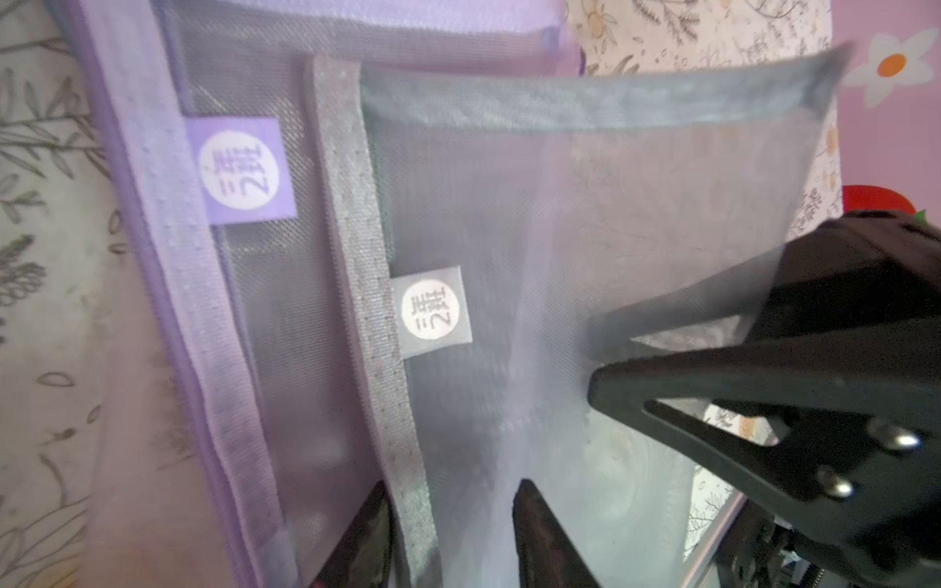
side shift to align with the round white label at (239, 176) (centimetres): 5.2 left
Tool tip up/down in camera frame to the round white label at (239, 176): up
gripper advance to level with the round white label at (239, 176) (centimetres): 2.0
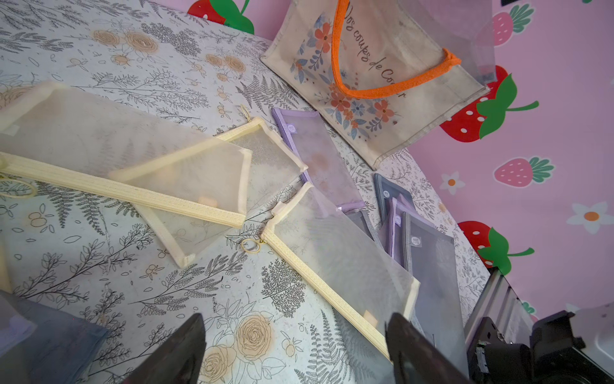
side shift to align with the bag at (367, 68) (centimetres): 11.5 right
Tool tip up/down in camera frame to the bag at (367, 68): up
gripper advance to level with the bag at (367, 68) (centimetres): 35.1
